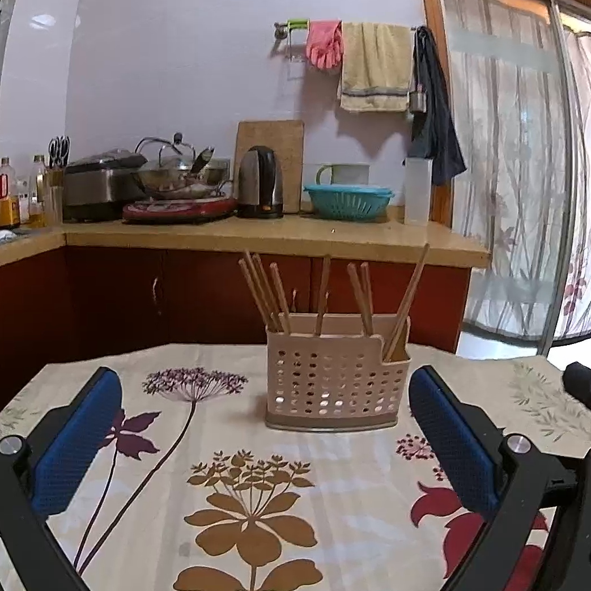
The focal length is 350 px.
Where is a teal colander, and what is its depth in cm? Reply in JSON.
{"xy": [359, 203], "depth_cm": 99.0}
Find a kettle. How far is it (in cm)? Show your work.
Location: (259, 192)
Edges: (237, 182), (281, 181)
Apparent size = sqrt((281 - 237)^2 + (182 - 181)^2) = 44 px
Real size ≈ 13.8 cm
Depth = focal length * real size / apparent size = 350 * 13.8 / 44 = 109.8 cm
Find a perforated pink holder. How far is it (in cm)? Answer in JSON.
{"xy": [331, 382], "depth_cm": 40.4}
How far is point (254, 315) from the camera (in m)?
0.83
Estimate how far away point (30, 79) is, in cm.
114.4
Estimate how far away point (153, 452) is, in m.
0.37
